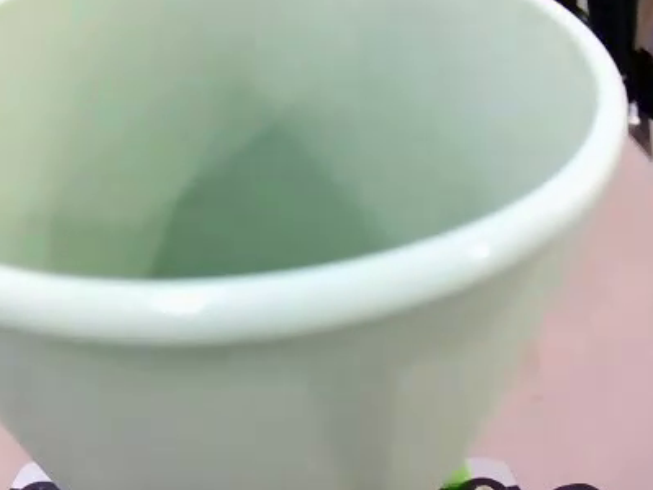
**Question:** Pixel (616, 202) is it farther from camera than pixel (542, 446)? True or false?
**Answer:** true

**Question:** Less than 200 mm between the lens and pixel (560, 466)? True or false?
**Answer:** false

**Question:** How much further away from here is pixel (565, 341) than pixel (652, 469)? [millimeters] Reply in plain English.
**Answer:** Taking pixel (652, 469) as the reference, pixel (565, 341) is farther away by 65 mm.

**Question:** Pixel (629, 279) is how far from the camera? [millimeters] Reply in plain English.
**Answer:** Looking through the camera, pixel (629, 279) is about 352 mm away.

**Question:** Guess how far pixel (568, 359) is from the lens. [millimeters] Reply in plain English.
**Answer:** The distance from the camera to pixel (568, 359) is 317 mm.

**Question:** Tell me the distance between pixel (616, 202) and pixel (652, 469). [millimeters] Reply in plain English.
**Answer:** The estimated distance from pixel (652, 469) to pixel (616, 202) is 207 mm.

